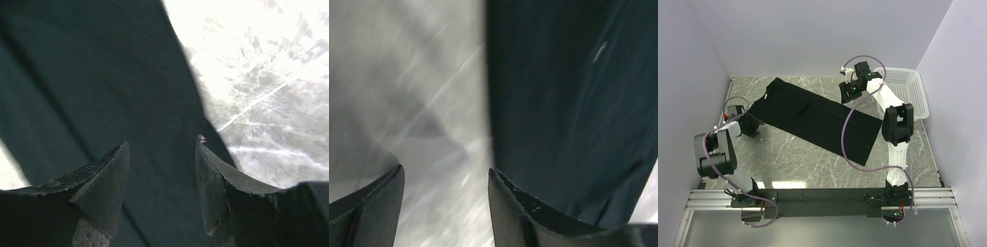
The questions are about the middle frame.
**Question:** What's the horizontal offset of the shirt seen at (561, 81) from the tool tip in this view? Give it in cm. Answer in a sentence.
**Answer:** The lateral offset of the shirt seen at (561, 81) from the gripper fingertips is 8.1 cm right.

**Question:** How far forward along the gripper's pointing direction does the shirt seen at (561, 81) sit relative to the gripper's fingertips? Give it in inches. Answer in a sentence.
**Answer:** The gripper's remaining advance to be level with the shirt seen at (561, 81) is 2.7 in.

